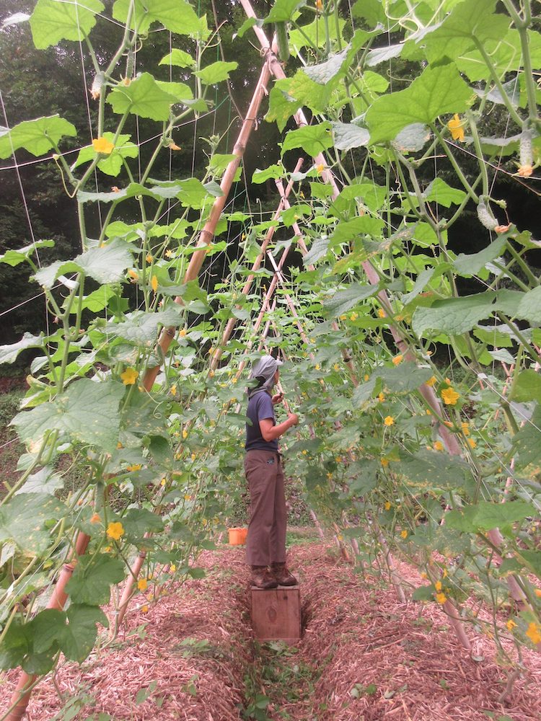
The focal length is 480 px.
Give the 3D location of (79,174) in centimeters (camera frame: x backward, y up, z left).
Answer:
(-553, 215, 220)

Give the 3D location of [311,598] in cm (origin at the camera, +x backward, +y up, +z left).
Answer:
(-291, -144, -25)

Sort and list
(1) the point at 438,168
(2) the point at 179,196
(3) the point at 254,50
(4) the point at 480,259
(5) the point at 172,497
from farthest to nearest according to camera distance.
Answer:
(1) the point at 438,168
(3) the point at 254,50
(5) the point at 172,497
(2) the point at 179,196
(4) the point at 480,259

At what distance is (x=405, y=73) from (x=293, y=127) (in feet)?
3.18

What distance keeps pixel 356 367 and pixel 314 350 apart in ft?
1.42

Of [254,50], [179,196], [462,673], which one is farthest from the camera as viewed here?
[254,50]

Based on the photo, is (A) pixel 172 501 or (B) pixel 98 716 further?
(A) pixel 172 501

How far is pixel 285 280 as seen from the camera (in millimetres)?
4172

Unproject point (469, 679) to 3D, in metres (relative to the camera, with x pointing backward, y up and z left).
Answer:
(-1.59, -1.06, -0.66)

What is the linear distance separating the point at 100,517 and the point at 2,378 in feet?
27.8

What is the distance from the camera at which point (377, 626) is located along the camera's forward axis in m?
2.08

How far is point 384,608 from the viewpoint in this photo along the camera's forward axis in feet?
7.52

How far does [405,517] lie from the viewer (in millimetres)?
1952

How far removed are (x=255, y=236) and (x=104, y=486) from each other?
1799mm

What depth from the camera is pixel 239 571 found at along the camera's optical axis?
10.7 feet

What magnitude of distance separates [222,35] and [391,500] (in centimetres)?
404

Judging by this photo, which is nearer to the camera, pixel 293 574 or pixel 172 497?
pixel 172 497

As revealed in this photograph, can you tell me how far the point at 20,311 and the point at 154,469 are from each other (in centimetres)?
633

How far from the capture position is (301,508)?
5961mm

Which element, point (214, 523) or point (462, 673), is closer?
point (462, 673)

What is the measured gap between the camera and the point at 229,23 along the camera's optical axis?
397cm

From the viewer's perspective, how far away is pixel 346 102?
118 centimetres

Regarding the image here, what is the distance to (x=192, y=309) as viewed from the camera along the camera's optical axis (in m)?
1.42
